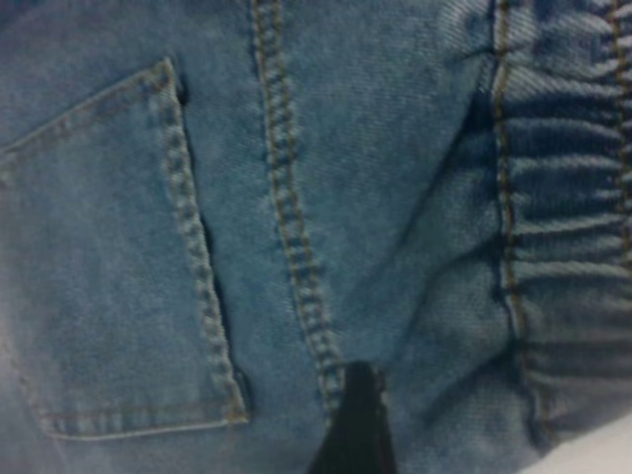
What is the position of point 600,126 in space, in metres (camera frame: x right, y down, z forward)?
(0.057, -0.023, 0.118)

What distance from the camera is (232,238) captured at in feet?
0.571

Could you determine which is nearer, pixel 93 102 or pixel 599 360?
pixel 599 360

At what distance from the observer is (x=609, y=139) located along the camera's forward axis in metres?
0.118

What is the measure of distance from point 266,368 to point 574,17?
0.385ft

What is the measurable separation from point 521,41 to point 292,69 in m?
0.058

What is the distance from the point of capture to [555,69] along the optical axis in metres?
0.121

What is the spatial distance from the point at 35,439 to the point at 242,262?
0.475 ft

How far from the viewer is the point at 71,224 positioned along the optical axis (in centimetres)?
22.0

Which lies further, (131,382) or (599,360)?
(131,382)

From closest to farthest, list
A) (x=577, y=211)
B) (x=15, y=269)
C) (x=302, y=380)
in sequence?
1. (x=577, y=211)
2. (x=302, y=380)
3. (x=15, y=269)

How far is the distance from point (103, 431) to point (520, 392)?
0.502 ft

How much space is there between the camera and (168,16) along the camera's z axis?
0.181 metres

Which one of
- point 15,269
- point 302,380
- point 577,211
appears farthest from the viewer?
point 15,269

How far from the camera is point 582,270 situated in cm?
12.4

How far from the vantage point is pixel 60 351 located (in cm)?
23.0

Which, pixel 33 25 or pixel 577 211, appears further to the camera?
pixel 33 25

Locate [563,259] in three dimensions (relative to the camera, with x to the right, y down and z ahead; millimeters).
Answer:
(52, 4, 126)

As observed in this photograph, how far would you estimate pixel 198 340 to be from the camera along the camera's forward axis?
189 mm

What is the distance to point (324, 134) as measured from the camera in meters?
0.152

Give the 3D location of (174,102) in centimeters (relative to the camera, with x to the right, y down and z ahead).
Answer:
(-4.1, -4.2, 18.3)

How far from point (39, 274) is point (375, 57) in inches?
6.35

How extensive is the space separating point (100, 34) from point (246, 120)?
6.8 centimetres
